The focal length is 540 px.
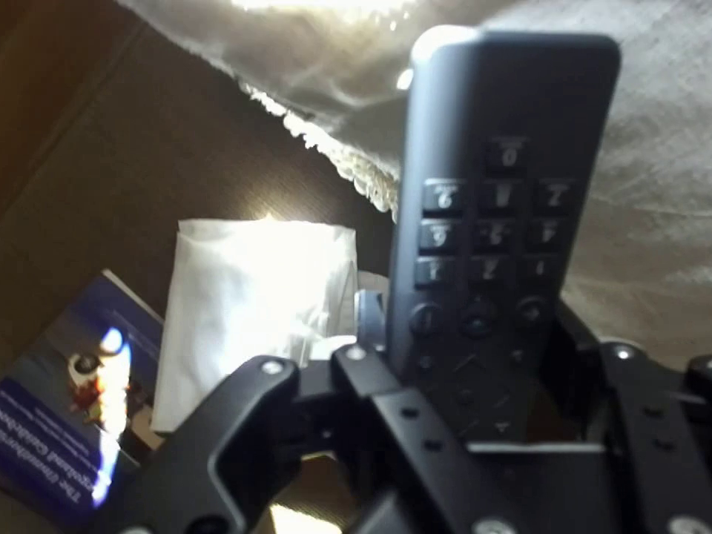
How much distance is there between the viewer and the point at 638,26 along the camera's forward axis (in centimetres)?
17.9

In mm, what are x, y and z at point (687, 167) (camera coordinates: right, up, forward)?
(113, 34, 187)

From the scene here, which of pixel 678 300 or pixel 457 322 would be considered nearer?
pixel 457 322

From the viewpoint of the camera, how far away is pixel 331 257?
1.491 feet

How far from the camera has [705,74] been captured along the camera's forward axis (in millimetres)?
177

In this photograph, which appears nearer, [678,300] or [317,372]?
[317,372]

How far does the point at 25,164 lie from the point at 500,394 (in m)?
0.493

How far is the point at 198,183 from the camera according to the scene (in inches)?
18.77

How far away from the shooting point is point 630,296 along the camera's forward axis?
0.221 metres

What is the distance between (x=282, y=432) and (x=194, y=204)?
1.302 feet

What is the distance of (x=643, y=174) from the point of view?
19.2 centimetres

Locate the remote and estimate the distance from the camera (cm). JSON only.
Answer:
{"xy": [504, 110], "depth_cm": 11.5}

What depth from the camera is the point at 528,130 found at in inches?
4.63

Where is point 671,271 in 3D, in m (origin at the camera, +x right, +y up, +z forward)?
(0.119, -0.002, 0.206)

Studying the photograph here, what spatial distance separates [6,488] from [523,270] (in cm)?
61.8

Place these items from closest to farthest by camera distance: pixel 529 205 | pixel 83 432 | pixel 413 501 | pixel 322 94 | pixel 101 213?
pixel 413 501 → pixel 529 205 → pixel 322 94 → pixel 101 213 → pixel 83 432

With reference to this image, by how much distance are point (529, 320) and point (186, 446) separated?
0.090 metres

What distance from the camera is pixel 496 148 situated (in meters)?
0.119

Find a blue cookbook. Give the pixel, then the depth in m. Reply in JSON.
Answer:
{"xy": [53, 414], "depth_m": 0.521}
